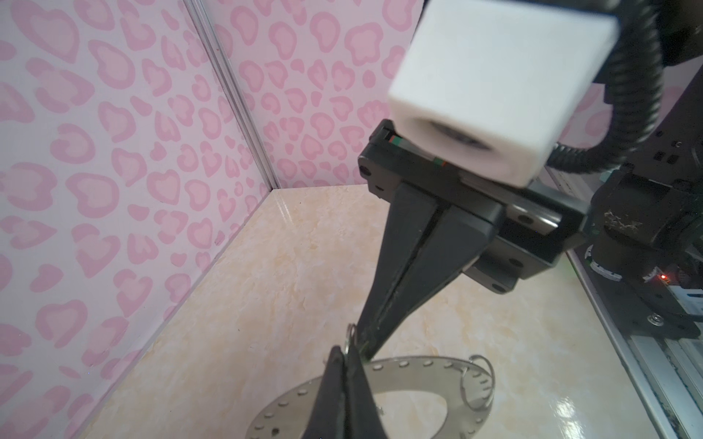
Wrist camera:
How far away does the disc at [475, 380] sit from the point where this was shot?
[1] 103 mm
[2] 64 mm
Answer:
1
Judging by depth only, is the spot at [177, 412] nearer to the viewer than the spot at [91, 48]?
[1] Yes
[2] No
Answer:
1
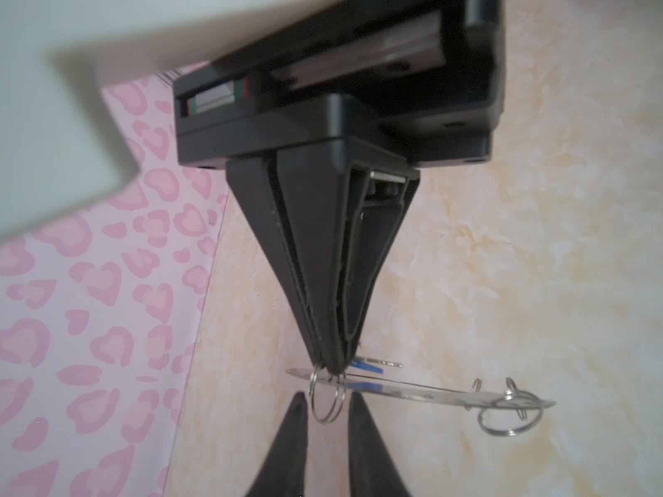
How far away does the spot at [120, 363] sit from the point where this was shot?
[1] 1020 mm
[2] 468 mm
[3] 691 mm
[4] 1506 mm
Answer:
2
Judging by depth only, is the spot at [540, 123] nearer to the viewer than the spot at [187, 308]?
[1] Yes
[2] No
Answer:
1
